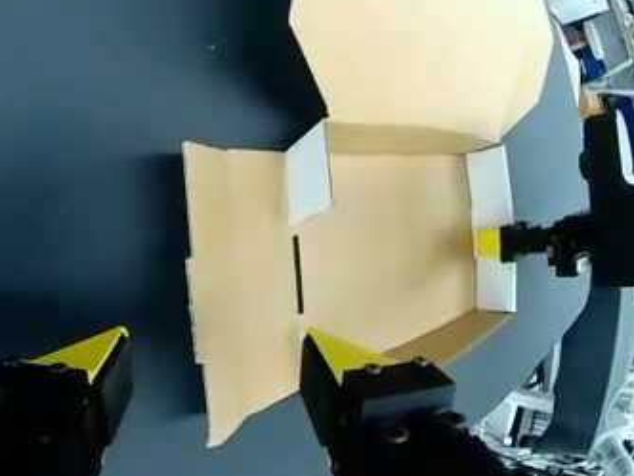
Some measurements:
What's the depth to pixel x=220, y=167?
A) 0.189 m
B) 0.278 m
A
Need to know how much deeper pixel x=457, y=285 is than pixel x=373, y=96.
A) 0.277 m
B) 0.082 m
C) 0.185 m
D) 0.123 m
D
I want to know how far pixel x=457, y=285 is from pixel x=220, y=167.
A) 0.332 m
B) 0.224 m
B
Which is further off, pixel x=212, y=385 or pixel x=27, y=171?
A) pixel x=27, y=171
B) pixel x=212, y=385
B
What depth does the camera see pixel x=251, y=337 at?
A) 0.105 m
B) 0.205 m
B
